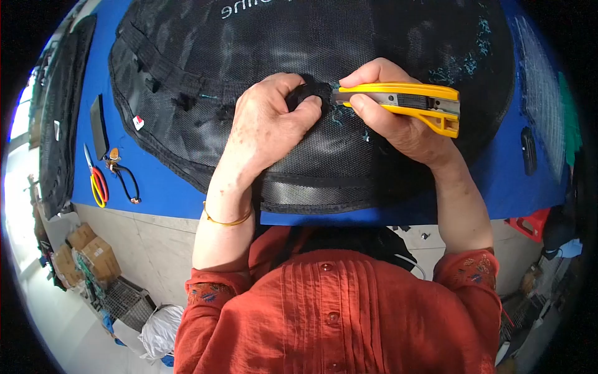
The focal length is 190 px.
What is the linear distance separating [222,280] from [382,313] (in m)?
0.213

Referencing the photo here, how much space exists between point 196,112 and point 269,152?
0.138 meters

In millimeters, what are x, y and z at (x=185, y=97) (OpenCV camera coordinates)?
(-154, -135, 206)

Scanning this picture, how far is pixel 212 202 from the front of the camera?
8.06 inches

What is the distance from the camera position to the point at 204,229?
0.236 m

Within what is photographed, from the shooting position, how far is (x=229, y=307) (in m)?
0.181

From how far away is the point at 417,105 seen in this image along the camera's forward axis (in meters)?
0.119

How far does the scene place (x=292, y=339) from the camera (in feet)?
0.483

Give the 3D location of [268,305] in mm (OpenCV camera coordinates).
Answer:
(-28, 113, 169)

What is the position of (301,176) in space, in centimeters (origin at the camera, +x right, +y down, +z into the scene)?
(0.7, -2.4, 24.1)

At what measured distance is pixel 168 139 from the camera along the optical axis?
22.4 centimetres

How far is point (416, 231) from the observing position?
3.336ft

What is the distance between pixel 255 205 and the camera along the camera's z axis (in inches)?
10.76

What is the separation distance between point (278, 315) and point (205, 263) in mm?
154

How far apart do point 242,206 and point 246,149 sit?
8.8 centimetres

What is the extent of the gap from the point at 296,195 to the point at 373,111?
0.147 metres

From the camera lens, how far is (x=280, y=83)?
160 mm

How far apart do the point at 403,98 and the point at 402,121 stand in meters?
0.027
